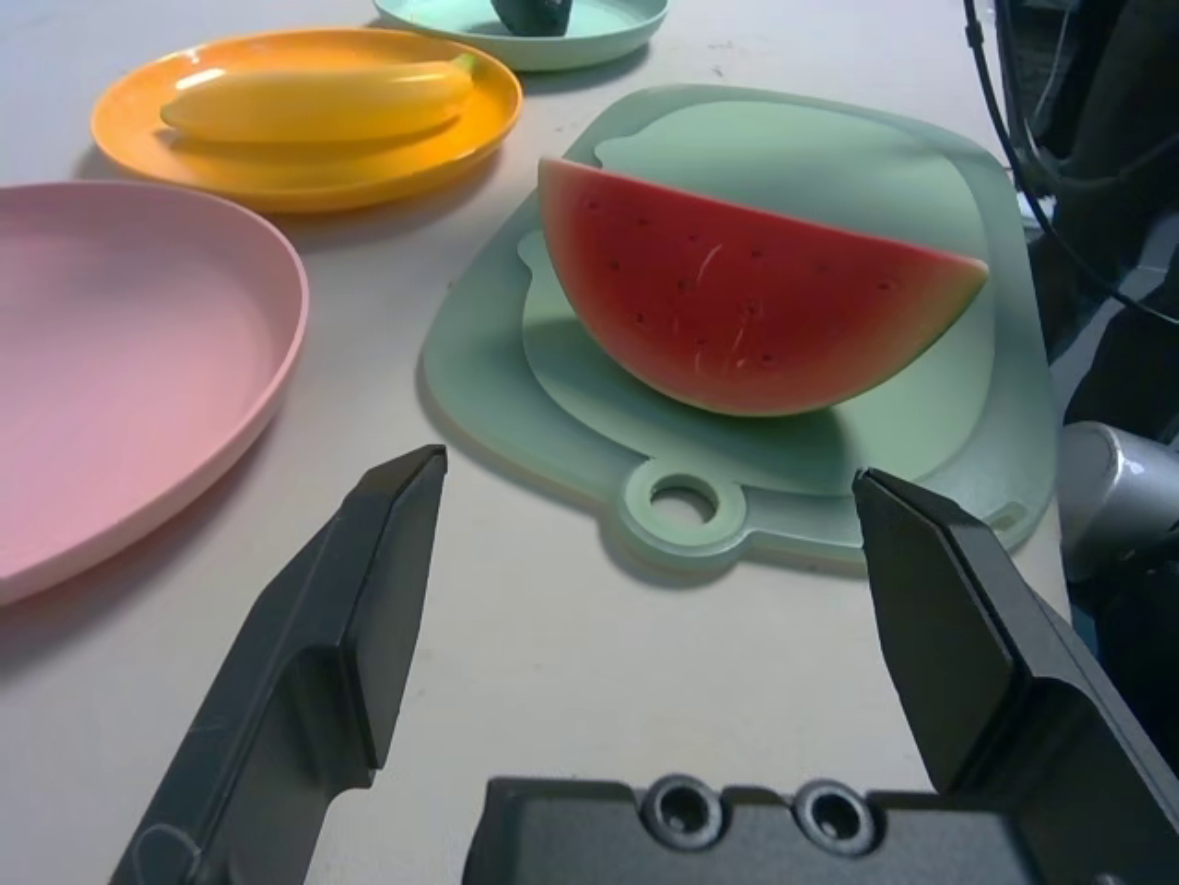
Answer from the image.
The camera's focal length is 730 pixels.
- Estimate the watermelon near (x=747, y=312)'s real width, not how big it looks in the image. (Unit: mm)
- 61 millimeters
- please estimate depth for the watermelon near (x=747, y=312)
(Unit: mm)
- 213 millimeters
